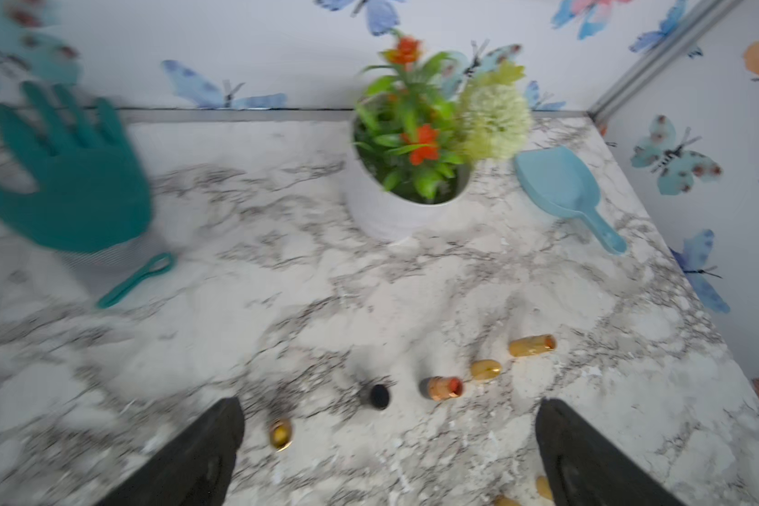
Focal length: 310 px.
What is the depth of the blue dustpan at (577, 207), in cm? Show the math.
Real size ≈ 19.2 cm
Endpoints: (534, 150), (611, 253)
Apparent size = √((611 - 534)² + (253 - 150)²) = 129 px
Distance = focal length × real size / apparent size = 310 × 19.2 / 129 = 46.1 cm
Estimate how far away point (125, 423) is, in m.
0.242
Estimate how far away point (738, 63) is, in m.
0.470
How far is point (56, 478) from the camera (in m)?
0.220
